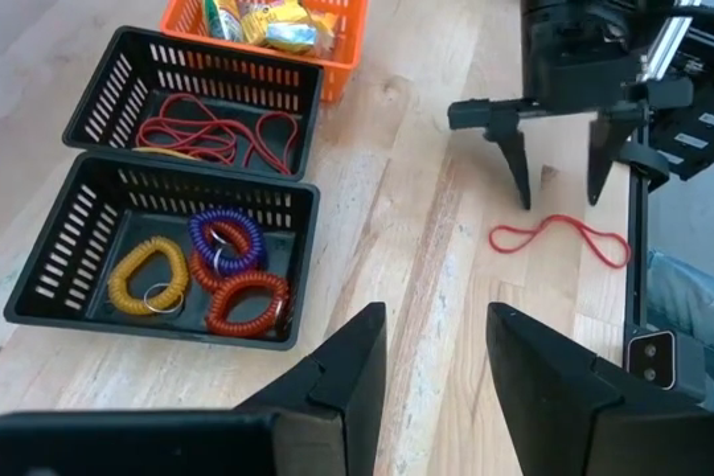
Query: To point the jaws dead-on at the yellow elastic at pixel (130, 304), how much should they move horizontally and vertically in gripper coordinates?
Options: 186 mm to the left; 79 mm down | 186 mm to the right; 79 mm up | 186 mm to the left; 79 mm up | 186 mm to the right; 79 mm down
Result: 186 mm to the left; 79 mm down
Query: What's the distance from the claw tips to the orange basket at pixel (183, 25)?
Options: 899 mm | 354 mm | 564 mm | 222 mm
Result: 354 mm
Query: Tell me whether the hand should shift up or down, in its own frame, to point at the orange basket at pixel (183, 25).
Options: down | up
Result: up
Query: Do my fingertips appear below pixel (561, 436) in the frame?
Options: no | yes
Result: no
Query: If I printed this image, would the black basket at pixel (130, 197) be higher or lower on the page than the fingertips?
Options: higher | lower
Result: higher
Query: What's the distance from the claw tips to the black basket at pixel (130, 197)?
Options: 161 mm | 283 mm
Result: 283 mm
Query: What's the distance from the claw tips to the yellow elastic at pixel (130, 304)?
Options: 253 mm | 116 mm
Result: 253 mm
